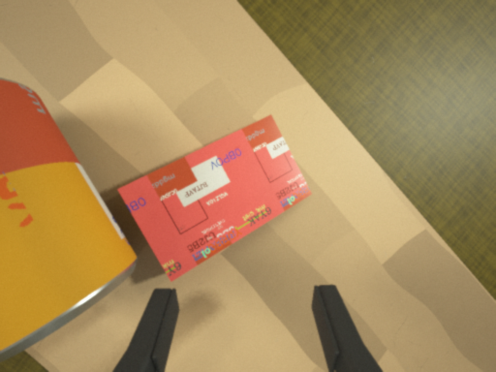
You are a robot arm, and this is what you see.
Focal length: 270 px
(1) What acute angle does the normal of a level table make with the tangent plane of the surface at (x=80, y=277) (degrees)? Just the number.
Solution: 44
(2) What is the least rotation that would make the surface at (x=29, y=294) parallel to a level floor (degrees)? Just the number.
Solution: 20
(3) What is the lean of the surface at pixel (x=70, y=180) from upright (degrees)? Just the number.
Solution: 14
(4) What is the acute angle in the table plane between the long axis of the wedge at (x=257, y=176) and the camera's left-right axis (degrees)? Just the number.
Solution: 28
